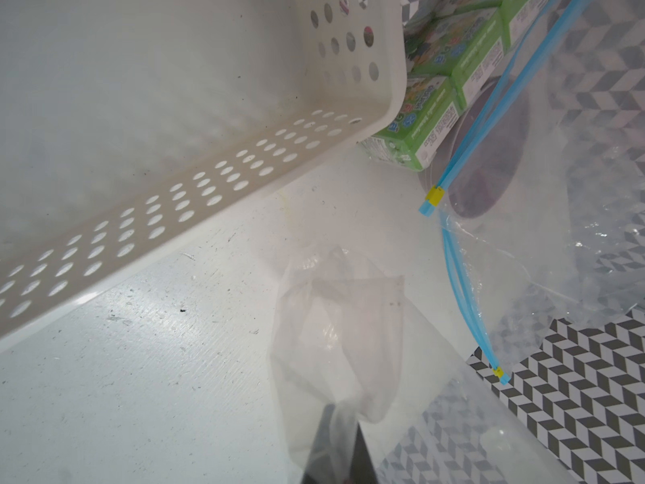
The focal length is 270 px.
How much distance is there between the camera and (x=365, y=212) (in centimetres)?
27.9

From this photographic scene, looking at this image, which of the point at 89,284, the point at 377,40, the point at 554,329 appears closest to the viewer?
the point at 89,284

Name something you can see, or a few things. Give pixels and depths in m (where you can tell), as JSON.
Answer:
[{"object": "green boxes", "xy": [431, 121], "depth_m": 0.188}, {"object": "zip-top bag", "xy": [334, 336]}]

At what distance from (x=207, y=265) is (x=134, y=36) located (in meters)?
0.139

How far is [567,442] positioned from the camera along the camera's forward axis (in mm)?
500

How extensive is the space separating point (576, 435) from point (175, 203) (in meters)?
0.758

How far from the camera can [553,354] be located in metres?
0.581

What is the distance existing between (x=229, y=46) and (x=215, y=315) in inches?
7.50

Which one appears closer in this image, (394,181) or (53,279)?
(53,279)

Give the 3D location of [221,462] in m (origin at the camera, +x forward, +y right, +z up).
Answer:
(0.308, -0.121, -0.246)

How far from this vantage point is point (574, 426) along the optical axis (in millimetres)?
507

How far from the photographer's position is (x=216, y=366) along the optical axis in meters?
0.257

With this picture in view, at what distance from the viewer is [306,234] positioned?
253mm

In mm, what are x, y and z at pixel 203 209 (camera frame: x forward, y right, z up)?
(141, -62, 15)

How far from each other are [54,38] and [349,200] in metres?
0.211

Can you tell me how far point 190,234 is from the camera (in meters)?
0.130

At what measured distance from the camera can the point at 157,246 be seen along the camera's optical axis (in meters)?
0.128

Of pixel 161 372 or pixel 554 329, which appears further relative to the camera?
pixel 554 329
